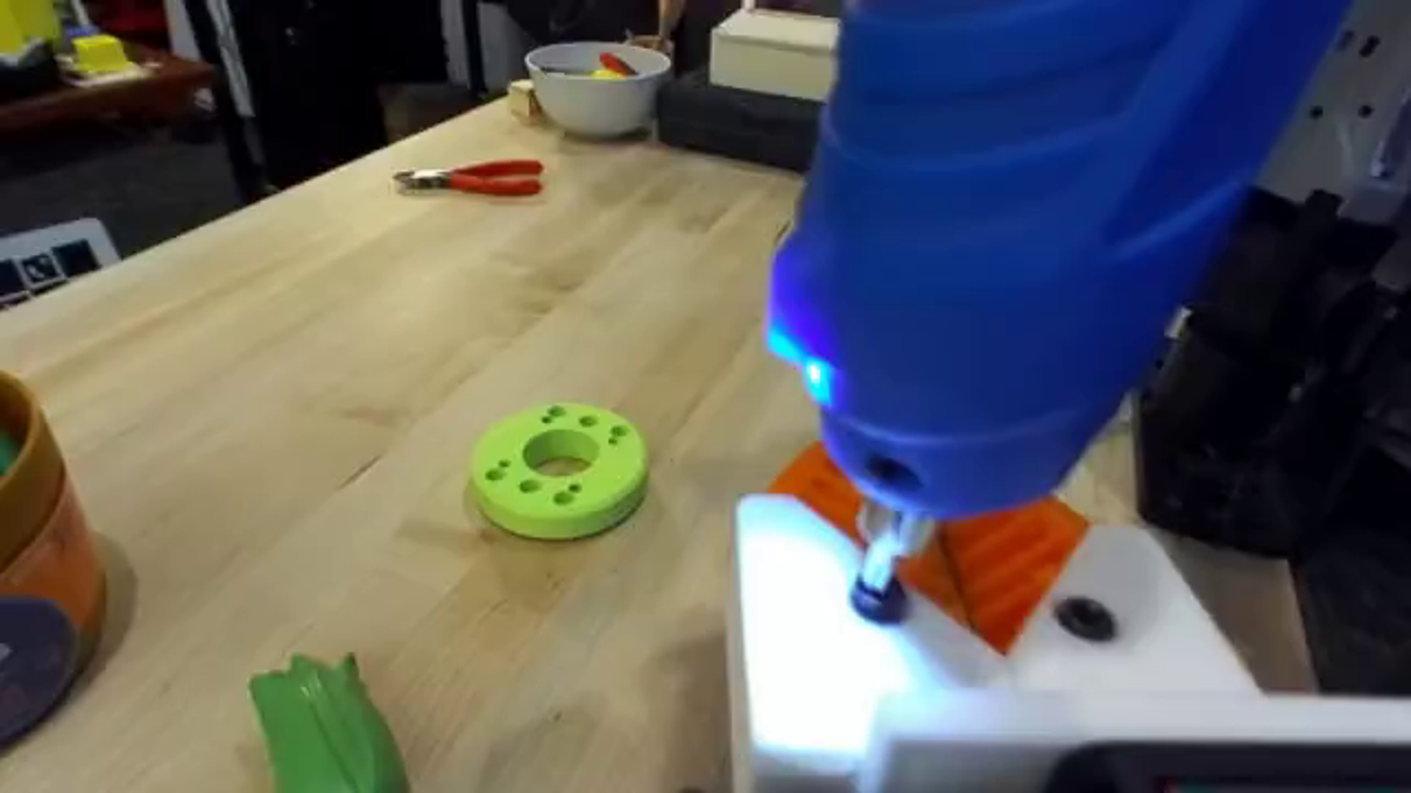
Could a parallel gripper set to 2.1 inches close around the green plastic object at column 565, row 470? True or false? False.
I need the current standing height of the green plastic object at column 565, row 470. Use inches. 0.9 inches.
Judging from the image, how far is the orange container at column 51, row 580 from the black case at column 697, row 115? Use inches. 26.8 inches.
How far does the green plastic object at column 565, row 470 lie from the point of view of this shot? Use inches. 16.6 inches.
